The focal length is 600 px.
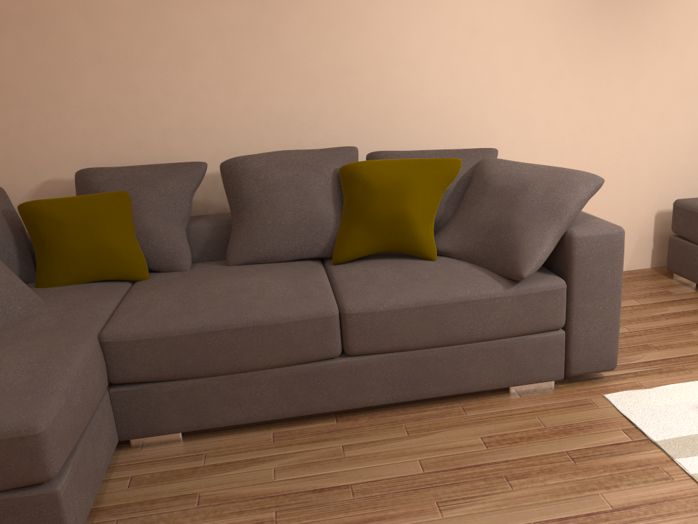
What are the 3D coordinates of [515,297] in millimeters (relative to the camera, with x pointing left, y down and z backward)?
(-731, 157, -2651)

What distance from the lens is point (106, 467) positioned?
7.86 ft

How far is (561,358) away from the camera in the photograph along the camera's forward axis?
278 cm

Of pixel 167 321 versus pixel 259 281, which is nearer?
pixel 167 321

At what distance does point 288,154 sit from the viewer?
10.9 ft

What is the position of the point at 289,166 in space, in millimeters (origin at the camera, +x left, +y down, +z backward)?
(320, -511, -3246)

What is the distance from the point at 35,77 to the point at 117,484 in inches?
93.8

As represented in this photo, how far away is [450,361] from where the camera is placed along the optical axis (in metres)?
2.70

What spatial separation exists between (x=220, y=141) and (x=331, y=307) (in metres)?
1.63

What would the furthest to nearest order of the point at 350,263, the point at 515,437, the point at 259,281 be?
the point at 350,263, the point at 259,281, the point at 515,437

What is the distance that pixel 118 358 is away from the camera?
2485 mm

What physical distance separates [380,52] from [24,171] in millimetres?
2247

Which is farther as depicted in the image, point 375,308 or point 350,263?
point 350,263

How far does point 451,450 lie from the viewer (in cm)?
245

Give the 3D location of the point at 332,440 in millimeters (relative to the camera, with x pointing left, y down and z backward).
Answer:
(71, 760, -2578)

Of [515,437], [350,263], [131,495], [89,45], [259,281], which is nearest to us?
[131,495]

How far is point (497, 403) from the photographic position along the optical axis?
2761 millimetres

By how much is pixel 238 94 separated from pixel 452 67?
1.33 metres

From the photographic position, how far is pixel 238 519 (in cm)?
215

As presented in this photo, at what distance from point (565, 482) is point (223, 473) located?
1.31 meters

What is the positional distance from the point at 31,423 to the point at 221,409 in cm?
88

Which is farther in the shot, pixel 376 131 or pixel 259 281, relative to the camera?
pixel 376 131

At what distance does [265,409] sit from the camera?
2.64m
